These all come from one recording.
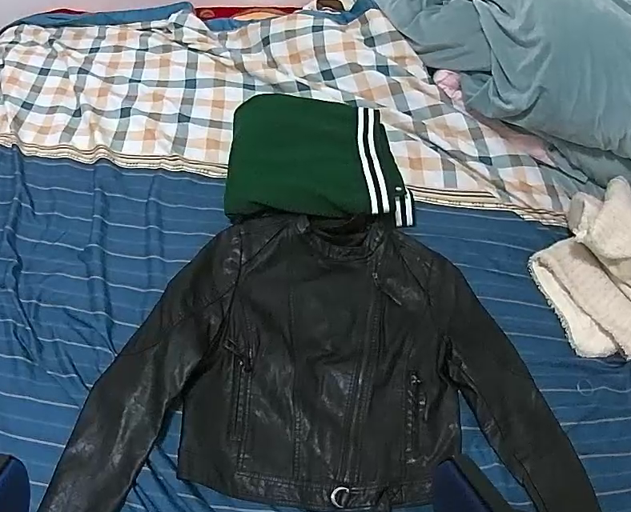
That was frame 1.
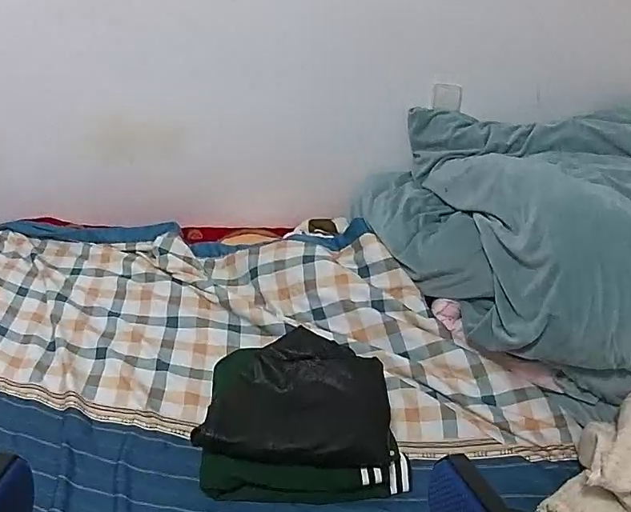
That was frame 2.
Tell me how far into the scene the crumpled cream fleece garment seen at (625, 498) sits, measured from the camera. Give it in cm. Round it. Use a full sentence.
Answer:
The crumpled cream fleece garment seen at (625, 498) has a depth from the camera of 62 centimeters.
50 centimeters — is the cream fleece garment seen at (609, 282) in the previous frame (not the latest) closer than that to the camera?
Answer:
no
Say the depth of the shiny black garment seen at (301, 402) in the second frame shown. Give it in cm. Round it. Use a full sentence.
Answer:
The camera is separated from the shiny black garment seen at (301, 402) in the second frame shown by 69 centimeters.
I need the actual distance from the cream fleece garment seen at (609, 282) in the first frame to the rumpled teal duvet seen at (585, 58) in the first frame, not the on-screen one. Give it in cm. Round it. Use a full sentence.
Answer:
The cream fleece garment seen at (609, 282) in the first frame and the rumpled teal duvet seen at (585, 58) in the first frame are 40 centimeters apart.
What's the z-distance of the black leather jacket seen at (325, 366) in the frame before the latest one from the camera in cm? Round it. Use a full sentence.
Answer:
The estimated depth of the black leather jacket seen at (325, 366) in the frame before the latest one from the camera is 67 centimeters.
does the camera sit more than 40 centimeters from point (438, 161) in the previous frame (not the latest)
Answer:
yes
